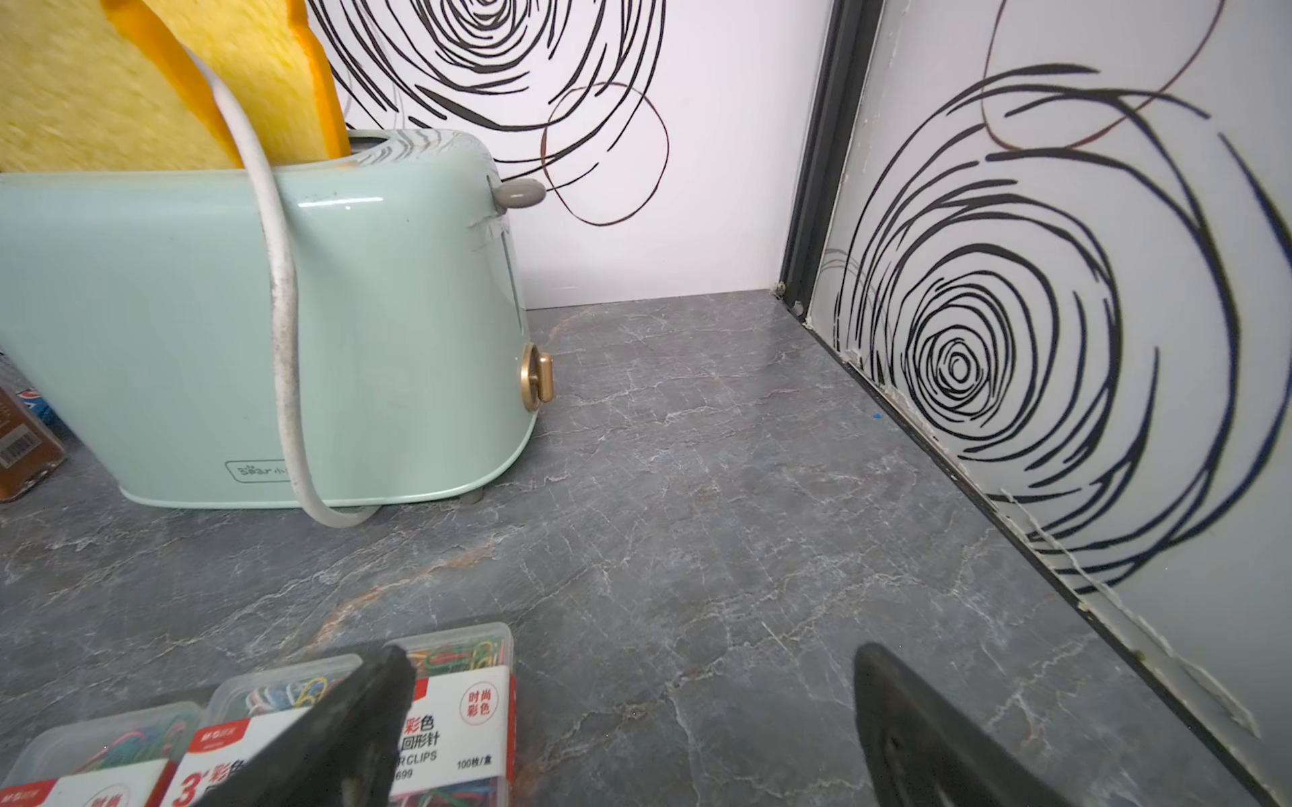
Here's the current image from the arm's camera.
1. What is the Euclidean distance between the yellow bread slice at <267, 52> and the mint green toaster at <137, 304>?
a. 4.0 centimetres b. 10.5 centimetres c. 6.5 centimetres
b. 10.5 centimetres
